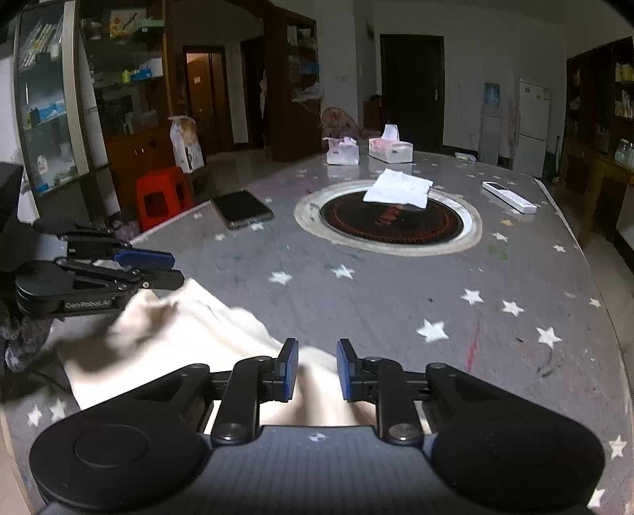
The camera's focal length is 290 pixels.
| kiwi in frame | no |
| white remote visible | yes |
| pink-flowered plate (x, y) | pink-flowered plate not found |
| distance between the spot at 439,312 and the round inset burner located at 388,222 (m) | 0.21 |
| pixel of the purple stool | not found |
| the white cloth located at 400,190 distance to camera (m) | 0.54 |
